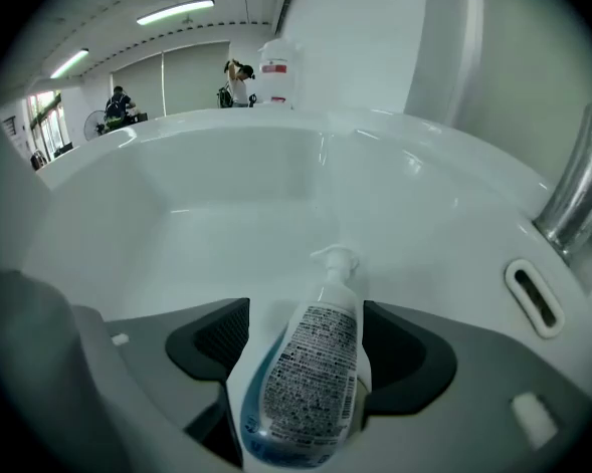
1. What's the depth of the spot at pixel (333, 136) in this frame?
About 7.4 inches
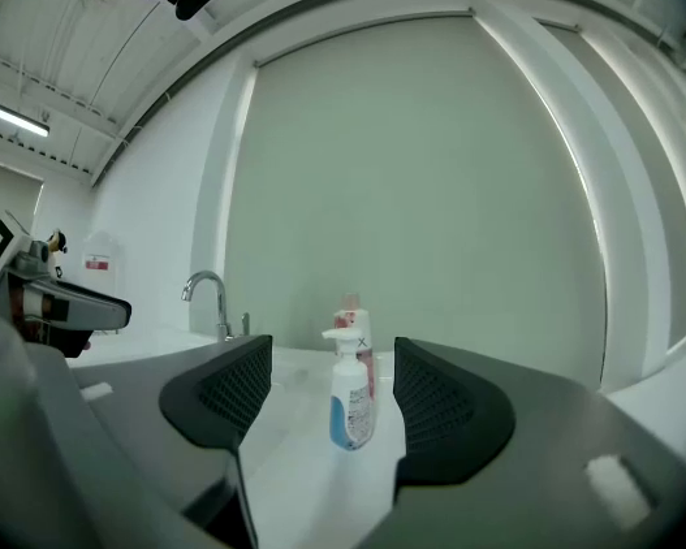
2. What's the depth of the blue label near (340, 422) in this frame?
About 9.1 inches
